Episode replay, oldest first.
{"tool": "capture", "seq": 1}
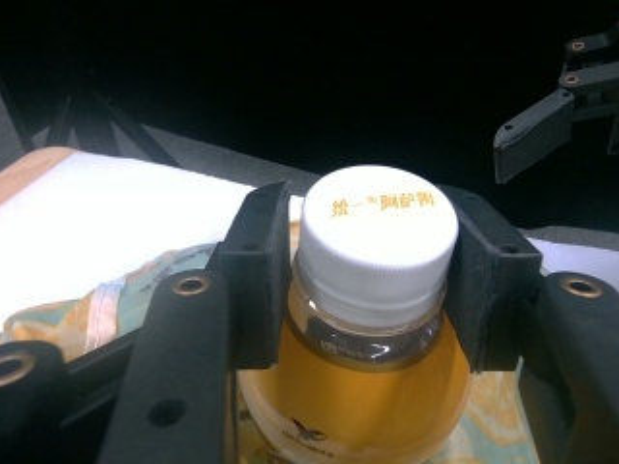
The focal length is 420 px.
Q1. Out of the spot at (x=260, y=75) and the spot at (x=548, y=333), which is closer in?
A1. The spot at (x=548, y=333).

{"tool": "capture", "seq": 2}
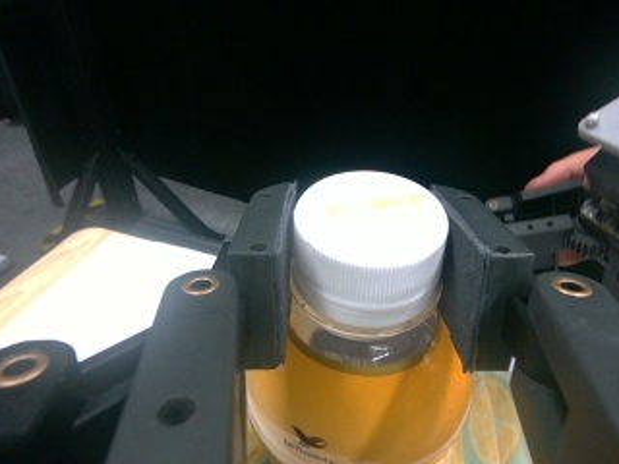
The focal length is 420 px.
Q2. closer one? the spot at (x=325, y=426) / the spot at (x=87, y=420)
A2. The spot at (x=87, y=420).

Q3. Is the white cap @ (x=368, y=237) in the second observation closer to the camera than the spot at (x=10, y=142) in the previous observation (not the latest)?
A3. Yep.

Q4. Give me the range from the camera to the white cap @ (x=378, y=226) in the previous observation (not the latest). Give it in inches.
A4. 3.1 inches.

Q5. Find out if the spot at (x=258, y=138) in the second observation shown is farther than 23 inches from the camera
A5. Yep.

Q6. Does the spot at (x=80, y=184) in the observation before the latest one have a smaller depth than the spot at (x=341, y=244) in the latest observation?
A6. Nope.

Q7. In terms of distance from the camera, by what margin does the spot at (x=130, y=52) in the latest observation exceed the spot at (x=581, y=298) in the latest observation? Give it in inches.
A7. 43.5 inches.

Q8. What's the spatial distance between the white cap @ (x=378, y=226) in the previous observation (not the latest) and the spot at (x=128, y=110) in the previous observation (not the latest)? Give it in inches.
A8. 54.6 inches.

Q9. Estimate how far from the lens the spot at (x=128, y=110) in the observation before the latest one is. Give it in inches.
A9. 51.0 inches.

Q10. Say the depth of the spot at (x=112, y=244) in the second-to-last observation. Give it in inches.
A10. 12.1 inches.

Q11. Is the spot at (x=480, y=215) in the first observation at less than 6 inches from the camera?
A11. Yep.

